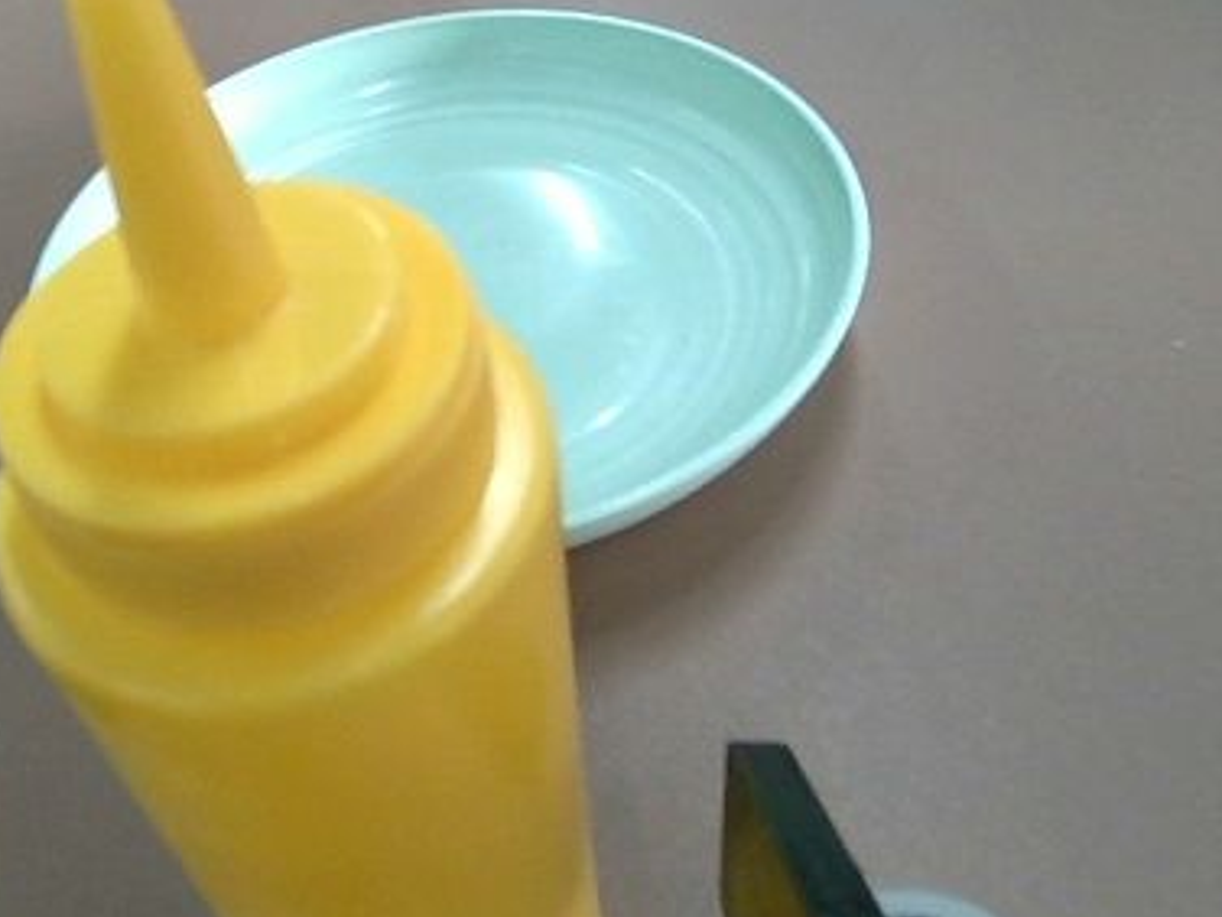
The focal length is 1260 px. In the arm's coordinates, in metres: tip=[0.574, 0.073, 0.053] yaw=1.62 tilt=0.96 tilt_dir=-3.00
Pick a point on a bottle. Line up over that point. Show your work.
Bottle: pixel (281, 538)
Spot straight below the gripper: (367, 765)
Offset right in the image ≈ 0.011 m, after correcting for the viewing angle (in raw pixels, the point is left of the landing spot)
Offset up in the image ≈ -0.032 m, after correcting for the viewing angle (in raw pixels, the point is above the landing spot)
Image right, in the arm's axes = (cos(yaw), sin(yaw)) = (cos(1.62), sin(1.62)) = (-0.049, 0.999)
Image up, in the arm's axes = (-sin(yaw), cos(yaw)) = (-0.999, -0.049)
Move = offset right · image right + offset up · image up = 0.011 · (-0.049, 0.999) + (-0.032) · (-0.999, -0.049) = (0.031, 0.013) m
Target = tip + move = (0.574, 0.073) + (0.031, 0.013) = (0.605, 0.086) m
Distance to move = √(0.031² + 0.013²) = 0.034 m
Already lined up (within 0.02 m)? 0.034 ≥ 0.02, so no
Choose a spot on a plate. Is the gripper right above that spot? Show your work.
Plate: pixel (648, 206)
Spot straight below the gripper: (367, 765)
Offset right in the image ≈ 0.058 m
Offset up in the image ≈ 0.178 m
Image right, in the arm's axes = (cos(yaw), sin(yaw)) = (cos(1.62), sin(1.62)) = (-0.049, 0.999)
Image up, in the arm's axes = (-sin(yaw), cos(yaw)) = (-0.999, -0.049)
Move = offset right · image right + offset up · image up = 0.058 · (-0.049, 0.999) + 0.178 · (-0.999, -0.049) = (-0.181, 0.049) m
Target = tip + move = (0.574, 0.073) + (-0.181, 0.049) = (0.393, 0.122) m
Distance to move = √((-0.181)² + 0.049²) = 0.188 m
Lined up (within 0.02 m)? 0.188 ≥ 0.02, so no
